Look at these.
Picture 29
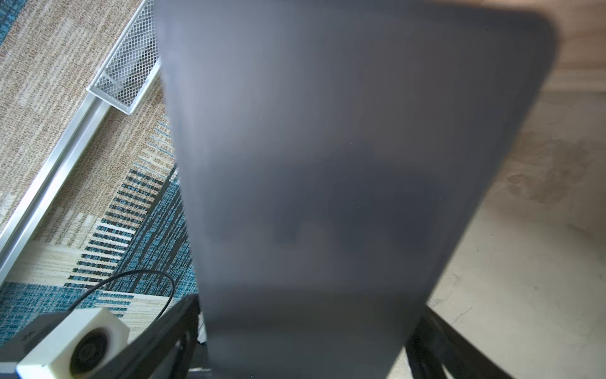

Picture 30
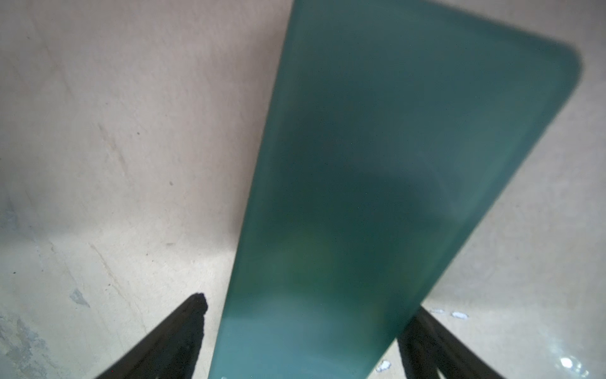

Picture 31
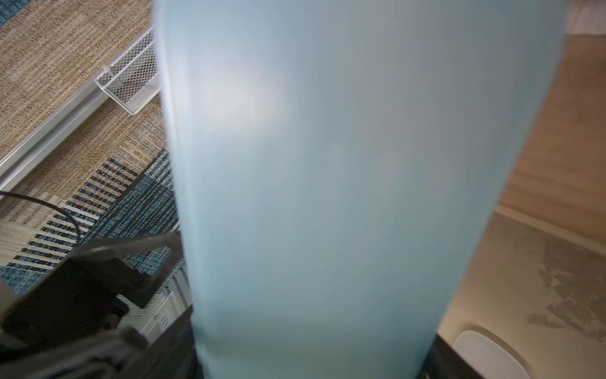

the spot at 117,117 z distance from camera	16 inches.
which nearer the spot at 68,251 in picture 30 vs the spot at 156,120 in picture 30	The spot at 156,120 in picture 30.
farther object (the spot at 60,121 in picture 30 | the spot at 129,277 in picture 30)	The spot at 129,277 in picture 30.
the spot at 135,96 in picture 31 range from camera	15 inches.
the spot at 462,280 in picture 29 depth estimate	10 inches.
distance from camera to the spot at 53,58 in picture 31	13 inches.
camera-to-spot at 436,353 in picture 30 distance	3 inches.
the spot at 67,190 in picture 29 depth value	14 inches.
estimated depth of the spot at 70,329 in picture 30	7 inches.
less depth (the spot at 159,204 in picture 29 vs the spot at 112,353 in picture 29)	The spot at 112,353 in picture 29.
